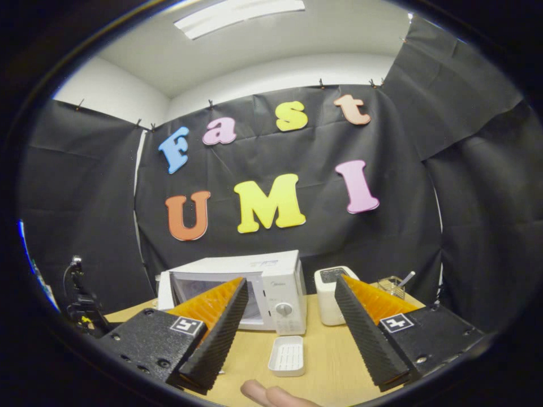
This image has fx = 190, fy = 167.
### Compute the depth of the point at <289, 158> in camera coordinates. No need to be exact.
roughly 97 cm

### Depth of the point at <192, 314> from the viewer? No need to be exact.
roughly 8 cm

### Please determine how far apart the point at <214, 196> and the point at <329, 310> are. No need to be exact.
roughly 84 cm

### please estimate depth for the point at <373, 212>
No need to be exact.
roughly 80 cm

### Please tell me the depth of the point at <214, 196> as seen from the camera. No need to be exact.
roughly 99 cm

